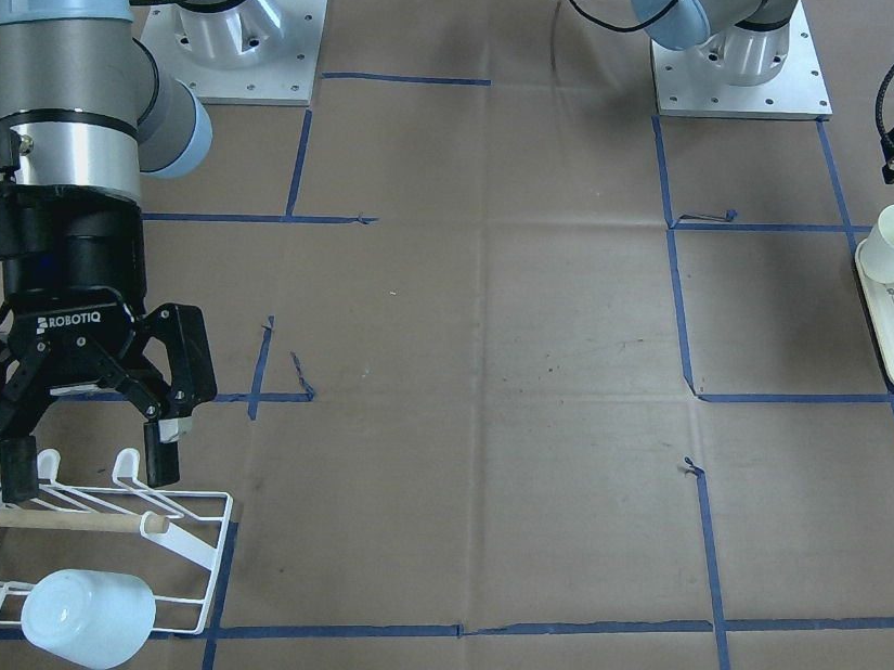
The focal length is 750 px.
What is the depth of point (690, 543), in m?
0.786
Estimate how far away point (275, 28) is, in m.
1.076
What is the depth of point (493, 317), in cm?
90.3
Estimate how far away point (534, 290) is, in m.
0.930
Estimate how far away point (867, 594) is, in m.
0.768
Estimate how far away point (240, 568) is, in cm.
75.0
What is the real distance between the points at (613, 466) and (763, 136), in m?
0.534
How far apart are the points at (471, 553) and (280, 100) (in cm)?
66.7
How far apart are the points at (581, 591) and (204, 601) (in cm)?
36.7
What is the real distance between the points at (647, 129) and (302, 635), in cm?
75.3
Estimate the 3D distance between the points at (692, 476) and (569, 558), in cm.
16.2
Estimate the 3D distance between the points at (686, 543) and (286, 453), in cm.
43.5
